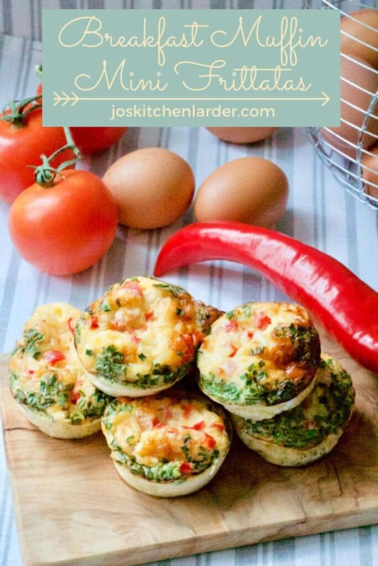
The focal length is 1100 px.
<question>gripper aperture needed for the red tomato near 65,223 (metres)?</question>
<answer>0.066 metres</answer>
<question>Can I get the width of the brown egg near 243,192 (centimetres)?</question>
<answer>4.1 centimetres</answer>
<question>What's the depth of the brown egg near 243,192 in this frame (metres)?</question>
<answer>0.691 metres</answer>
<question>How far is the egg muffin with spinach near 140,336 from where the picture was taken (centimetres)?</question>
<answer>55.7 centimetres</answer>
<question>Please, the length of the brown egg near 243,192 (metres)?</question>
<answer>0.060 metres</answer>
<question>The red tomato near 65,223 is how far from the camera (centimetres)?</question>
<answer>66.8 centimetres</answer>
